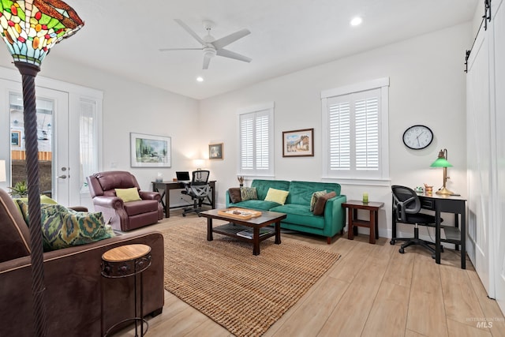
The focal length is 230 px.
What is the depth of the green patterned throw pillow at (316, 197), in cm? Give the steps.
Endpoints: (326, 190), (310, 211)
Actual size ≈ 42.0 cm
Size in the image = √((326 − 310)² + (211 − 190)²) = 26 px
Depth = focal length × actual size / size in the image = 230 × 42.0 / 26 = 371.5 cm
